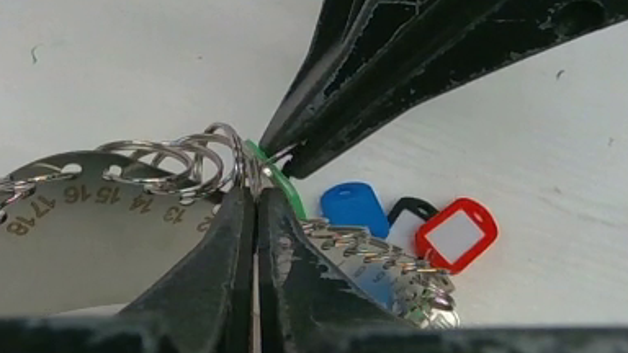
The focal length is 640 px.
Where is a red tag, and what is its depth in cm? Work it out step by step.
Position in the image: (458, 234)
Opposite edges: (438, 214), (476, 257)
Apparent span = √((476 − 438)² + (257 − 214)²) = 57 px
Real span ≈ 2.2 cm
Depth = focal length × real span ÷ apparent span = 640 × 2.2 ÷ 57 = 24.7 cm
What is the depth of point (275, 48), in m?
0.30
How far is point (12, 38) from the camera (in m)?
0.30
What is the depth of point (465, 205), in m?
0.27
